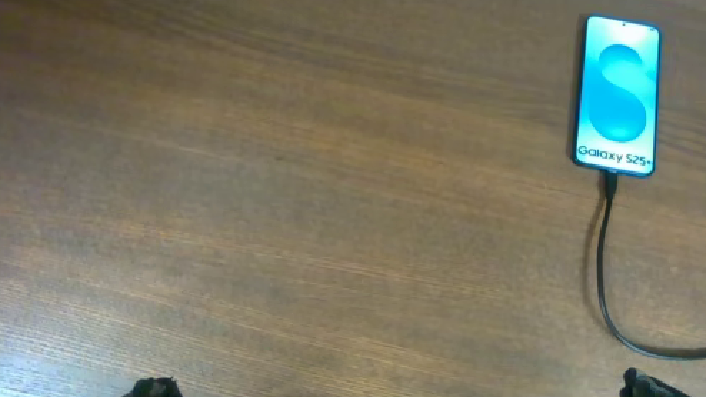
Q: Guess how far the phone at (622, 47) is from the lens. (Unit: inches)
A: 17.4 in
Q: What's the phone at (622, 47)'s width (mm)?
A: 74 mm
